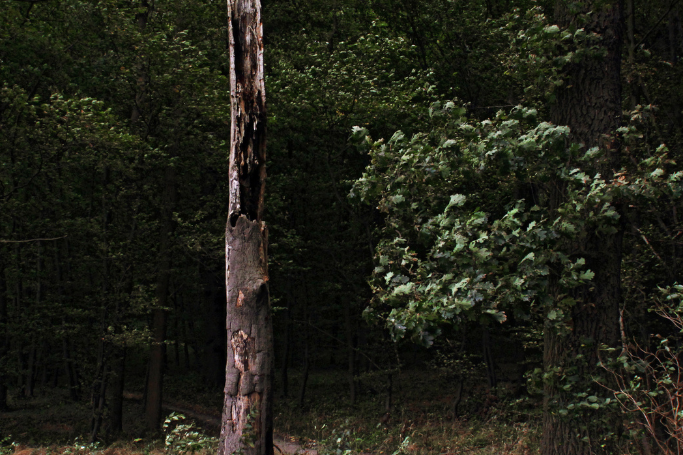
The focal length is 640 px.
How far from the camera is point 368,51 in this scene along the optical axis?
1374 centimetres

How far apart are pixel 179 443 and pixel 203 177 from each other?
1129 cm

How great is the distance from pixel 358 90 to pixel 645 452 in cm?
807

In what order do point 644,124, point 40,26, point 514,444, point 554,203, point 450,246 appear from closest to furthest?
point 450,246, point 554,203, point 514,444, point 644,124, point 40,26

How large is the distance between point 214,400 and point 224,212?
26.1 ft

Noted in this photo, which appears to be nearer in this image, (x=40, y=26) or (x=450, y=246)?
(x=450, y=246)

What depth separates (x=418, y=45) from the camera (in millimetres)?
17081

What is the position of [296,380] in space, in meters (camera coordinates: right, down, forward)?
(-1.79, 5.84, 25.00)

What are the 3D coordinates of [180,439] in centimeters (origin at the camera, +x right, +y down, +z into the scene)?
(-131, 171, 522)

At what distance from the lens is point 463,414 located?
51.5ft

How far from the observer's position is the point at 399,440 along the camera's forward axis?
12.6m

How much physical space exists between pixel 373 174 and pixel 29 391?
24623 millimetres

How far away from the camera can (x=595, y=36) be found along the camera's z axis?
558 cm

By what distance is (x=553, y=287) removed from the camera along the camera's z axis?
578 cm

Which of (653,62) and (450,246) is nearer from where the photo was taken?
(450,246)

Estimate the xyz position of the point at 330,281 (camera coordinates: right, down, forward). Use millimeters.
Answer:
(-320, 1379, 16610)

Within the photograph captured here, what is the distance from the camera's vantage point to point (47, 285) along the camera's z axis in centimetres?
1623

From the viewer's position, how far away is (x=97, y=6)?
38.4 ft

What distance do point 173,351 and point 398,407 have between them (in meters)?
26.2

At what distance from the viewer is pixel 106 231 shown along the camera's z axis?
43.1ft

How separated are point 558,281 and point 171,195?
34.9 ft

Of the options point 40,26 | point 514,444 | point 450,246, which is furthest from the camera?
point 40,26

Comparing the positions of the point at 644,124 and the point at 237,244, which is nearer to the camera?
the point at 237,244
